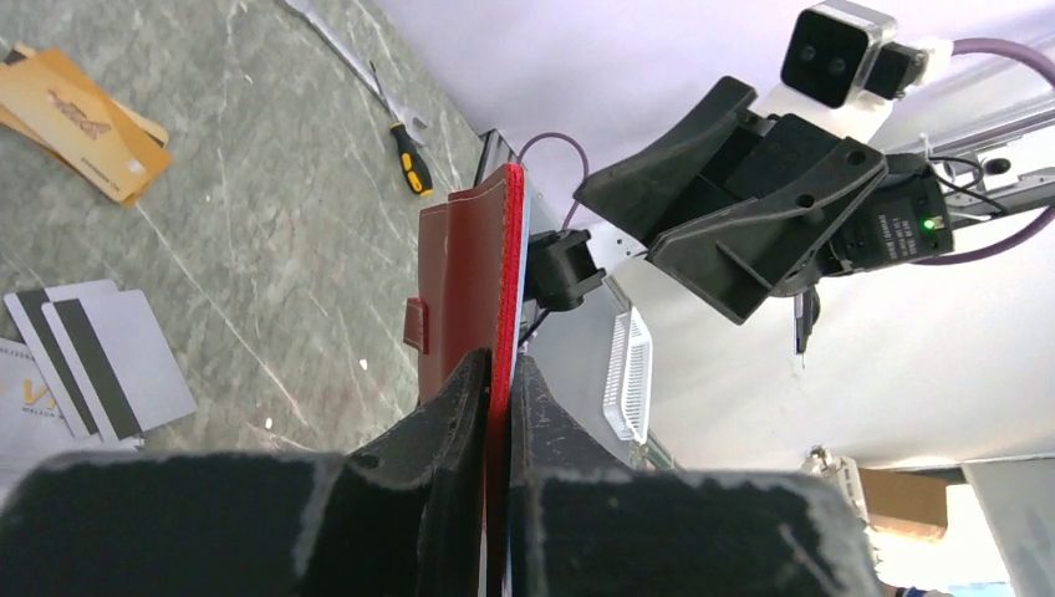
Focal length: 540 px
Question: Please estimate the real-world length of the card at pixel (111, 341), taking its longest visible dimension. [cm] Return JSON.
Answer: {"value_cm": 8.5}

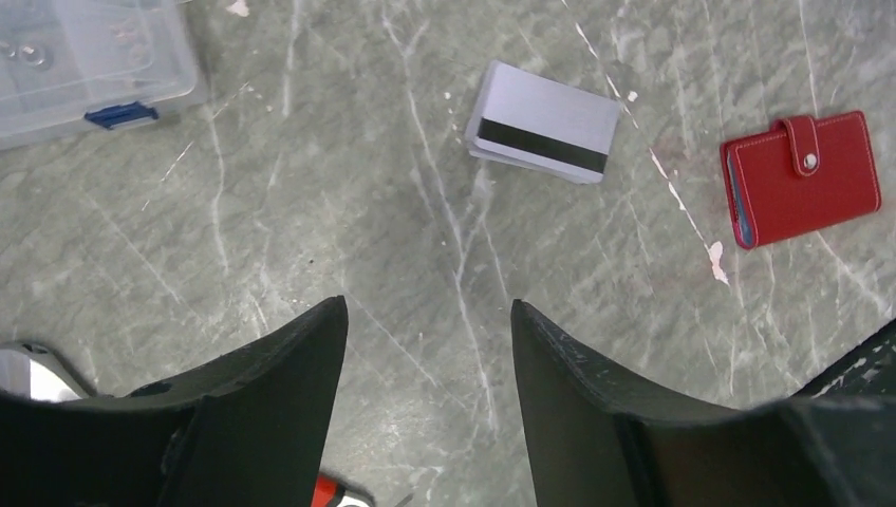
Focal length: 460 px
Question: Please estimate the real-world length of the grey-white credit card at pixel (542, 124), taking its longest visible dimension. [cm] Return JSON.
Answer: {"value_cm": 9.2}

